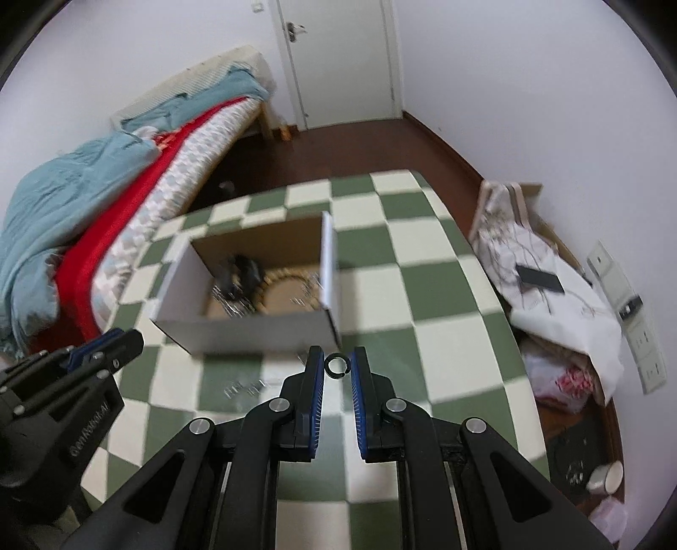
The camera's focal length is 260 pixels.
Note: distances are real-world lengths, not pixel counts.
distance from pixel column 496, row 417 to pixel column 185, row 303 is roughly 34.4 cm
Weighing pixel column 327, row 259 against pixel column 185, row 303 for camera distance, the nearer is pixel column 327, row 259.
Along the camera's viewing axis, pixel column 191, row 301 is 28.1 cm out.
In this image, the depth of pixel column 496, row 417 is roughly 17.9 cm.
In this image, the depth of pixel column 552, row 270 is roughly 54.6 cm.
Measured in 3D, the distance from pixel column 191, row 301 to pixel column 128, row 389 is 15.7 cm.
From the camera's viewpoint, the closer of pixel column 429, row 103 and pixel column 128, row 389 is pixel column 128, row 389.
